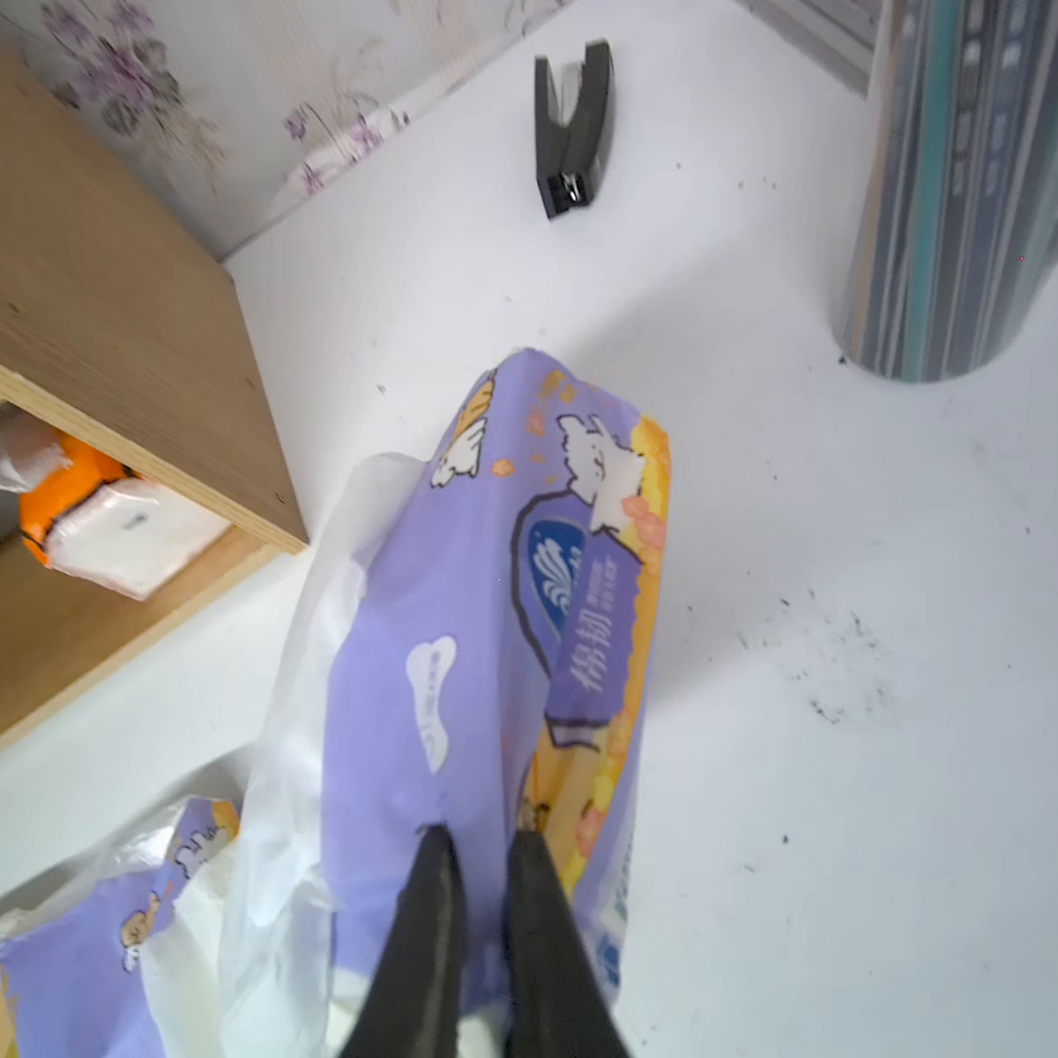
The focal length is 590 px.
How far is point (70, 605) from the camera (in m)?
0.378
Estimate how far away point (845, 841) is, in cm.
20.6
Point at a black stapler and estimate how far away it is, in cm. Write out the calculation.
Location: (573, 134)
Opposite edges: (535, 130), (608, 130)
Apparent size = 608 - 535 = 73 px
Real size: about 4.3 cm
Depth = focal length * real size / apparent size = 590 * 4.3 / 73 = 34.8 cm
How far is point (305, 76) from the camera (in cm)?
45.0
